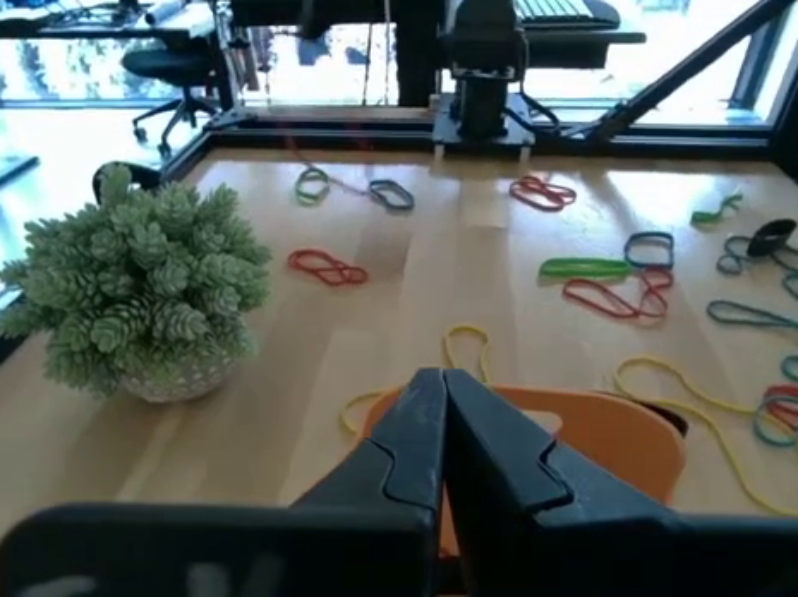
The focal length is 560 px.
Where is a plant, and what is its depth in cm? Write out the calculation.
Location: (139, 277)
Endpoints: (11, 262), (254, 306)
Apparent size = sqrt((254 - 11)^2 + (306 - 262)^2) = 247 px
Real size: about 13.6 cm
Distance = focal length * real size / apparent size = 560 * 13.6 / 247 = 30.8 cm
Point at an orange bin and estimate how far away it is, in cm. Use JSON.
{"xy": [635, 445], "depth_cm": 26.0}
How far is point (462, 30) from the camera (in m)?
0.624
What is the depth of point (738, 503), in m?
0.303
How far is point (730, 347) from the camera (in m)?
0.404
